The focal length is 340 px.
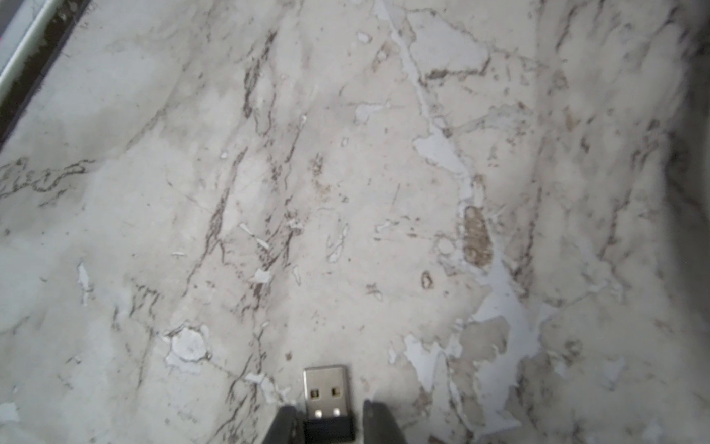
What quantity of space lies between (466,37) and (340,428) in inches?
4.81

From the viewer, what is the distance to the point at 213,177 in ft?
0.351

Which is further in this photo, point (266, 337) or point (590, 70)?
point (590, 70)

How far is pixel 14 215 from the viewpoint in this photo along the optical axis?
0.101 meters

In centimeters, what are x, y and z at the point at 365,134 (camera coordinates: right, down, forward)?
(0.3, -2.6, 11.2)

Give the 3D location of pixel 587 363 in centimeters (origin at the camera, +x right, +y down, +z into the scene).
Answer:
(6.7, 3.9, 10.4)

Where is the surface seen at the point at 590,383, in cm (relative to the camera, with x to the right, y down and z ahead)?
(6.7, 4.4, 10.3)

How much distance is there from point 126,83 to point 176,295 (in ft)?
0.233

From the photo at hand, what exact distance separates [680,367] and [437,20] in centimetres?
12.3

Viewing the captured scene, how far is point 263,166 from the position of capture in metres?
0.109

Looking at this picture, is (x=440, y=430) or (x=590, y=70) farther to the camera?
(x=590, y=70)

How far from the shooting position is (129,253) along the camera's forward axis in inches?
3.98

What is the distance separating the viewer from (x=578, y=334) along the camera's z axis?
0.346 feet

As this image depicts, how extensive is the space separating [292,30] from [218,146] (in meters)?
0.046

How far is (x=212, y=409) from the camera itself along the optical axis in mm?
95

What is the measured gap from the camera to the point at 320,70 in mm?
115

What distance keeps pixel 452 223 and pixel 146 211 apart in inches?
3.84

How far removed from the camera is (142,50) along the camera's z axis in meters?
0.113

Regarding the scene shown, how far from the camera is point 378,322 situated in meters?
0.102

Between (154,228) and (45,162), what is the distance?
45 millimetres
